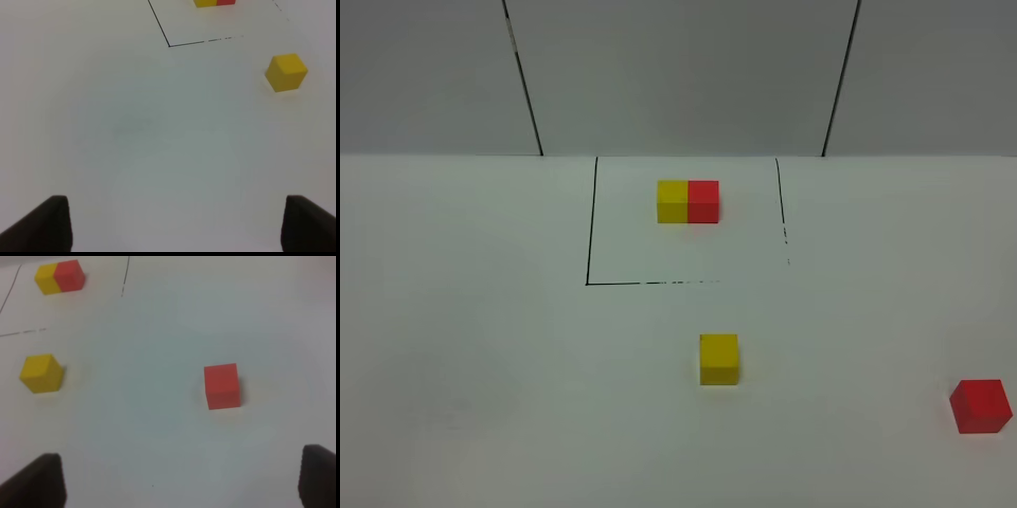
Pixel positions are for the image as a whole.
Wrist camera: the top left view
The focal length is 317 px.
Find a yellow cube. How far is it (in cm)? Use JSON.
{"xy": [286, 72], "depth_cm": 41.6}
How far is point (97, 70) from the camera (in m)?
0.446
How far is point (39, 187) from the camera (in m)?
0.341
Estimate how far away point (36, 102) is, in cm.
40.6
